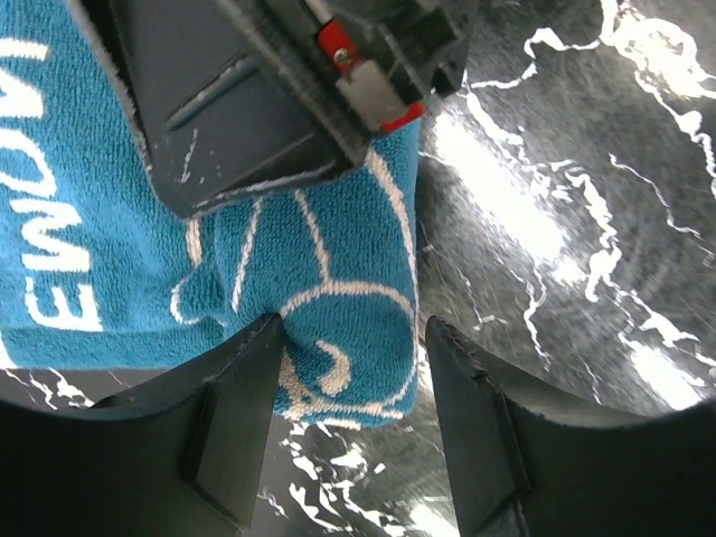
estimated depth of the point at 131,120 (cm): 9.9
distance from camera to the point at 12,348 (cm): 17.7
depth to the point at 474,166 (cm): 16.2
